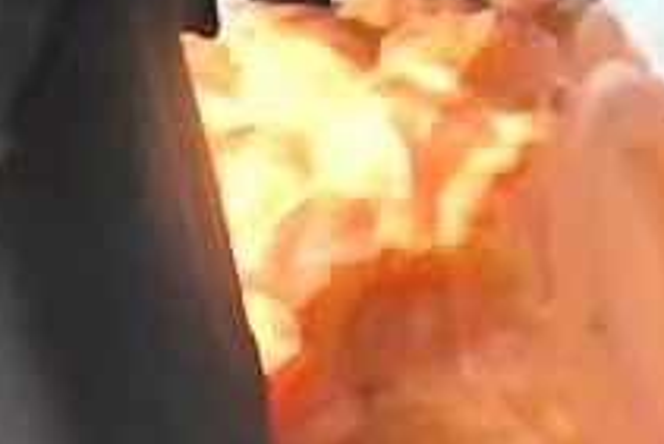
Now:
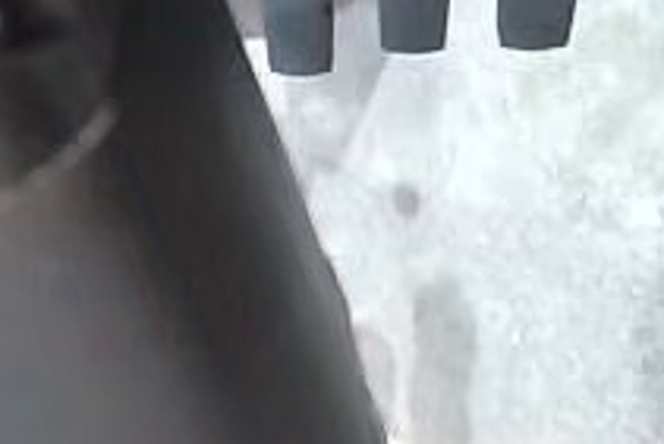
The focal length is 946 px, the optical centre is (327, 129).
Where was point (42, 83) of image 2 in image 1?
on the gripper
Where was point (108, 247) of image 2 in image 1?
on the gripper
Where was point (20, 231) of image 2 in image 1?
moved
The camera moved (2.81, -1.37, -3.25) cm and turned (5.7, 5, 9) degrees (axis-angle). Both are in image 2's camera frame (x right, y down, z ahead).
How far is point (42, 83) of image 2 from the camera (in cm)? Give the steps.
Same point in image 1: it moves with the camera, so can't triangulate
Depth by eye ≈ 5.2 cm
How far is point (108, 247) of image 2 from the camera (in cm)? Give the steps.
Same point in image 1: it moves with the camera, so can't triangulate
Depth by eye ≈ 5.7 cm
